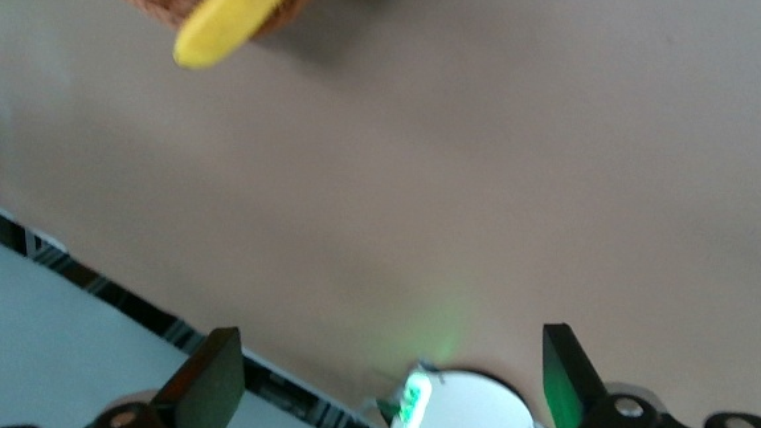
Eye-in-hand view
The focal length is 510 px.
whats the distance to the long yellow banana from the gripper fingers
Tell me briefly.
Answer: Approximately 10.3 inches.
